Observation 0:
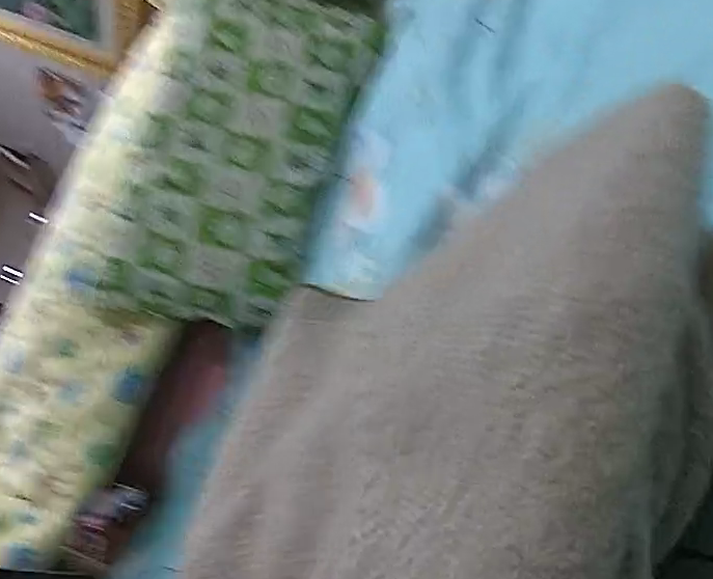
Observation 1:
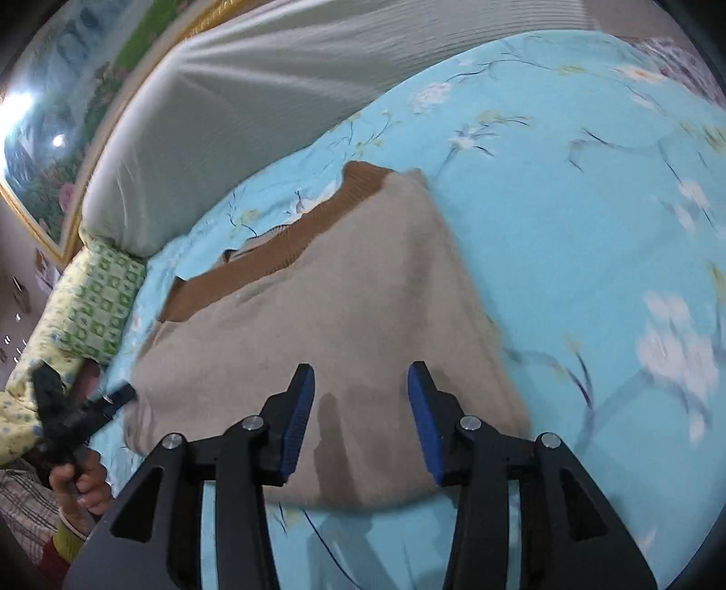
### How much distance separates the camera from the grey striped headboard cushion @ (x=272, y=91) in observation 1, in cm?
About 39.0 cm

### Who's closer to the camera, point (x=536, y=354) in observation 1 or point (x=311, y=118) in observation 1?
Point (x=536, y=354) in observation 1

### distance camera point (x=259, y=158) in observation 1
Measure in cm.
About 49.4 cm

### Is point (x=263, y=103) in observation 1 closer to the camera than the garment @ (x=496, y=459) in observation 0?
No

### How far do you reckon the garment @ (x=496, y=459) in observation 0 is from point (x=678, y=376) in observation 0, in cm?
About 3.3 cm

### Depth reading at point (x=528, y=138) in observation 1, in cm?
About 18.5 cm

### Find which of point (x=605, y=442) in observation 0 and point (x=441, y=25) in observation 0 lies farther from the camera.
Point (x=441, y=25) in observation 0

